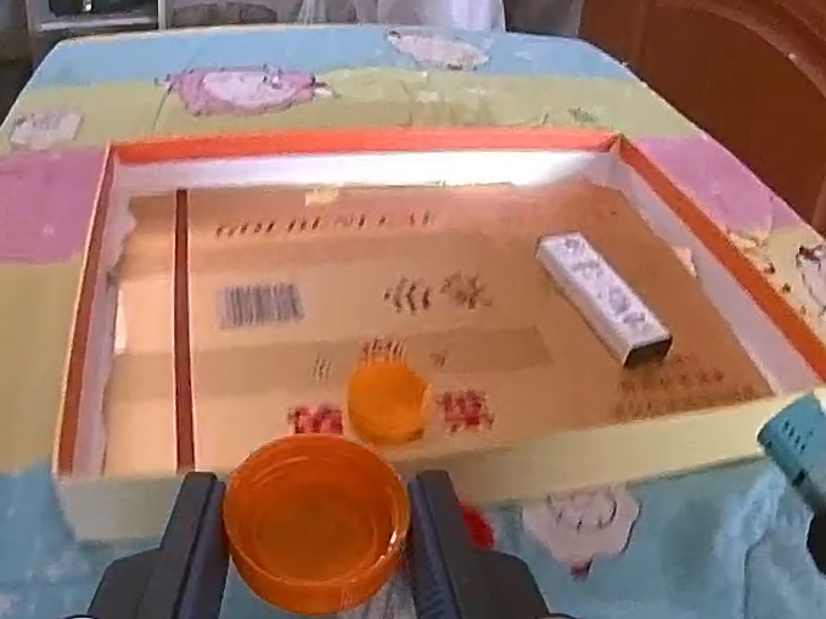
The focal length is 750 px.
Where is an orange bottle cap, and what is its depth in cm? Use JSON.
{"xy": [316, 524], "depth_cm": 11.9}
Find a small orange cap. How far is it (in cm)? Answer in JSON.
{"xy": [389, 403], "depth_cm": 26.4}
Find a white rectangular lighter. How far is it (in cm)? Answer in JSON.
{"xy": [605, 297], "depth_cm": 31.4}
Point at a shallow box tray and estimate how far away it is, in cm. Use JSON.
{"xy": [572, 463], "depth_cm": 23.4}
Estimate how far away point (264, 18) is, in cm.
199.3
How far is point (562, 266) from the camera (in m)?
0.331
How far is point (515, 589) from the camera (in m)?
0.089
